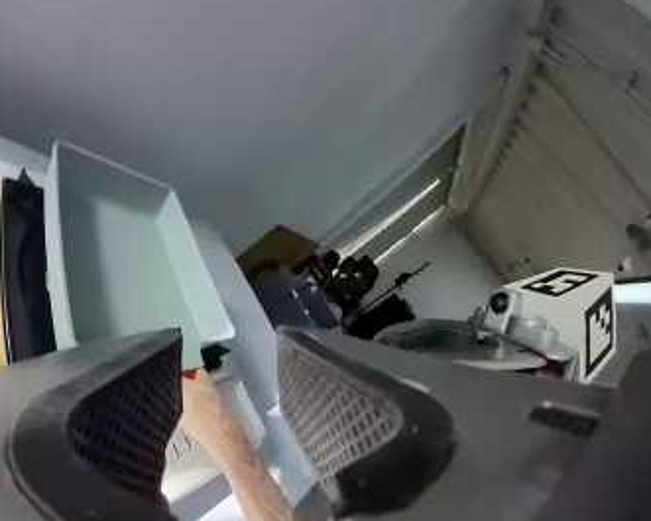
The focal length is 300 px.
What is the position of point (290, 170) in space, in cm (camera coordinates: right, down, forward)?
(-12.1, -33.1, 105.9)

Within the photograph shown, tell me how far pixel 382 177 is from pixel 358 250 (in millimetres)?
2090

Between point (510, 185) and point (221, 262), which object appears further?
point (510, 185)

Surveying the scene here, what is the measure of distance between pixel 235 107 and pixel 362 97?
0.513 m

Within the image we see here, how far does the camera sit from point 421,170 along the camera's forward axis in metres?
2.815

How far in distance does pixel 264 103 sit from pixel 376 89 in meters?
0.484

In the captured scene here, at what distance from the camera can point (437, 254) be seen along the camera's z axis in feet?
17.411

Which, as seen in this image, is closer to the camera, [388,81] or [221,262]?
[221,262]

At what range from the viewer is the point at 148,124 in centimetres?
53.0

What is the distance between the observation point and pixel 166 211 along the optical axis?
0.292 m

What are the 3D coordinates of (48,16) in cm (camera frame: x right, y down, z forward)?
(-41.4, -37.1, 22.2)

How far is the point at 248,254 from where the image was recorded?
1411 millimetres

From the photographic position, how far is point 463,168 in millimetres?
3399

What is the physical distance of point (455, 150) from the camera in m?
3.022

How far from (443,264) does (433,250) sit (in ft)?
0.931

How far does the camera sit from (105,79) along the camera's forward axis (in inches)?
14.97

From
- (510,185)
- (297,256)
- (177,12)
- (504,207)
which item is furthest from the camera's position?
(504,207)

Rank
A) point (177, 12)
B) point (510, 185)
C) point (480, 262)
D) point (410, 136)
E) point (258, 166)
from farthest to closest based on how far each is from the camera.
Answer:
point (480, 262) → point (510, 185) → point (410, 136) → point (258, 166) → point (177, 12)

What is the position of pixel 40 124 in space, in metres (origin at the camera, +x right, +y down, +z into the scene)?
(-0.538, -0.242, 0.354)

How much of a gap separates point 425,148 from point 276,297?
4.121 feet

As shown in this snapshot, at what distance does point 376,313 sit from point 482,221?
9.520 feet

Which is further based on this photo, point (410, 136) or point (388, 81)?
point (410, 136)

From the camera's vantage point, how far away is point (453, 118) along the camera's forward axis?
172.8 centimetres
